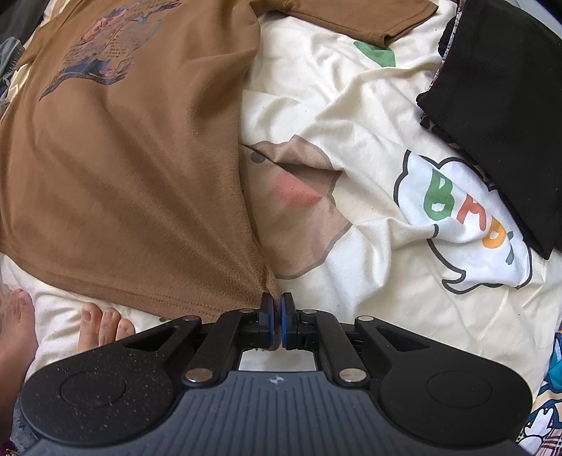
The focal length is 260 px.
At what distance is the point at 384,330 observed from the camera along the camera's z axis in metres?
0.081

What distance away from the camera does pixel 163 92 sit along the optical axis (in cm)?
18.6

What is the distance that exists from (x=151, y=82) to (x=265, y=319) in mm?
232

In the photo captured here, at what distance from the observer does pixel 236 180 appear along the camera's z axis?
0.530 ft

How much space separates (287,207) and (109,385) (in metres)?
0.161

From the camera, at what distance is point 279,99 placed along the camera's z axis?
0.668 ft

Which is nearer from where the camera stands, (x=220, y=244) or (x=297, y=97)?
(x=220, y=244)

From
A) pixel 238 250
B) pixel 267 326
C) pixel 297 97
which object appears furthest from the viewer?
pixel 297 97

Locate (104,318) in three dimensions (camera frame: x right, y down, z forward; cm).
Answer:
(-14.9, 6.9, 17.7)

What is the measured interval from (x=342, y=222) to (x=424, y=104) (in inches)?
5.23

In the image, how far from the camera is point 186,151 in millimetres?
165

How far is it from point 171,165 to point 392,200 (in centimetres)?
16.1

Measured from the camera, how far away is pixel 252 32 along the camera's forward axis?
0.222 meters

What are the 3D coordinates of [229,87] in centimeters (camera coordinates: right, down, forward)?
(-4.5, -13.5, 20.4)

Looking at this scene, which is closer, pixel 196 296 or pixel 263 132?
pixel 196 296

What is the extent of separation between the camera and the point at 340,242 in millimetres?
177

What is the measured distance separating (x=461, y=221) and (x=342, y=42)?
0.726ft

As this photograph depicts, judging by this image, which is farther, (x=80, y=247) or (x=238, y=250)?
(x=80, y=247)

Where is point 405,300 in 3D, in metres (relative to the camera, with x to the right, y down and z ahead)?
(0.094, 0.047, 0.175)

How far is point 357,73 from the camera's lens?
20.6 centimetres

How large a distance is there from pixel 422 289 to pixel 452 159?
119 mm

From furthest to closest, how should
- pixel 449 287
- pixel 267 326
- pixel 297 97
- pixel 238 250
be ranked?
pixel 297 97, pixel 449 287, pixel 238 250, pixel 267 326

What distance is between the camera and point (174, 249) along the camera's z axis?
166mm
